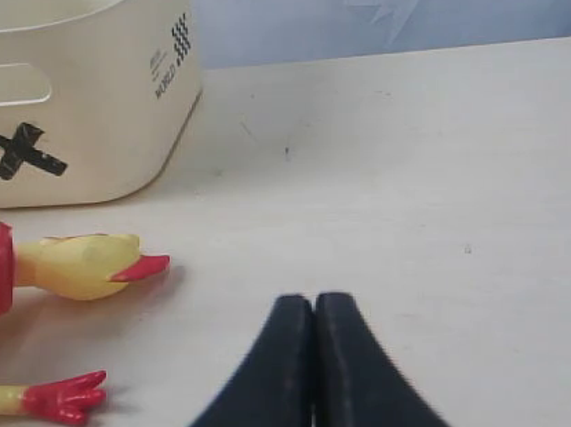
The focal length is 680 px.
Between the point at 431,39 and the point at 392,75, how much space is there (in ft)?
0.654

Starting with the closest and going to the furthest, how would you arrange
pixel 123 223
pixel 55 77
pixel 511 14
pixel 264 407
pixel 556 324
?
pixel 264 407 → pixel 556 324 → pixel 55 77 → pixel 123 223 → pixel 511 14

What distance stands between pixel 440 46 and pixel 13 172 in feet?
1.674

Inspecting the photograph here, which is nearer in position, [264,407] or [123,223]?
[264,407]

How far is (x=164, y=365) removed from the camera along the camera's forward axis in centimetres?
37.5

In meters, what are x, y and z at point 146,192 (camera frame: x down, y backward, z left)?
(-0.016, -0.518, 0.104)

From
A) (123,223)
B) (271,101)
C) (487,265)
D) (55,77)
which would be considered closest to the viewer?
(487,265)

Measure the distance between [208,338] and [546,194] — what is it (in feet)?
0.780

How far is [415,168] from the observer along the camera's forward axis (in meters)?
0.492

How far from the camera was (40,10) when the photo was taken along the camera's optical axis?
2.117ft

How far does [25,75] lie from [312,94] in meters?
0.251

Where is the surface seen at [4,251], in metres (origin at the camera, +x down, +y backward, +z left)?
(0.019, -0.363, 0.145)

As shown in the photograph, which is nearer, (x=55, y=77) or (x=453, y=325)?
(x=453, y=325)

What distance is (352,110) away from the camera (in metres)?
0.576

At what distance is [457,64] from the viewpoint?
2.042 ft

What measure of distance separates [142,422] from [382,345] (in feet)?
0.415

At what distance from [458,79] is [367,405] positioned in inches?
21.90

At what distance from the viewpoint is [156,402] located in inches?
14.00

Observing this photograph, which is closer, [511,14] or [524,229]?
[524,229]

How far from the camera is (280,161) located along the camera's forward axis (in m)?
0.528

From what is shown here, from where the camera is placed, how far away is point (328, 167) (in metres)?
0.510

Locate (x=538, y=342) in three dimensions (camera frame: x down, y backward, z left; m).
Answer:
(0.065, -0.349, -0.129)

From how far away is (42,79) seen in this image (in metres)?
0.458
